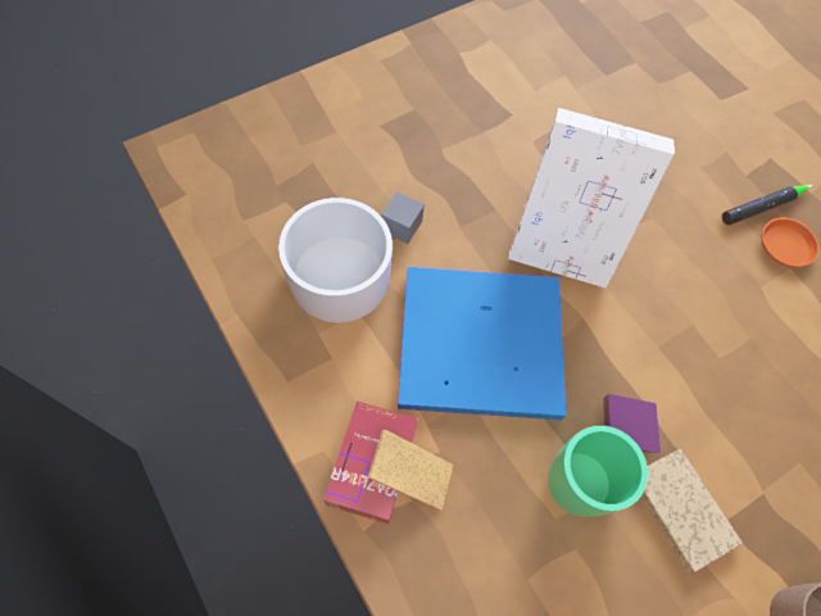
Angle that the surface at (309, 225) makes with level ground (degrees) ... 89
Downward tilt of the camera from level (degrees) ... 65
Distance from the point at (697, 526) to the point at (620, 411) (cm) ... 11.3
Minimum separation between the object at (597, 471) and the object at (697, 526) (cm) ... 1.4
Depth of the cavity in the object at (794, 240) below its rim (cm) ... 0.8
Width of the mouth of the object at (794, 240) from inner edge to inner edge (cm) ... 5.6
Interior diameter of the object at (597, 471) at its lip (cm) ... 5.7
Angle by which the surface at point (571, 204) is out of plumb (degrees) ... 21
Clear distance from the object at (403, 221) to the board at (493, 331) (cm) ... 3.5
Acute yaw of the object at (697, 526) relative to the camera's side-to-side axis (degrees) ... 64
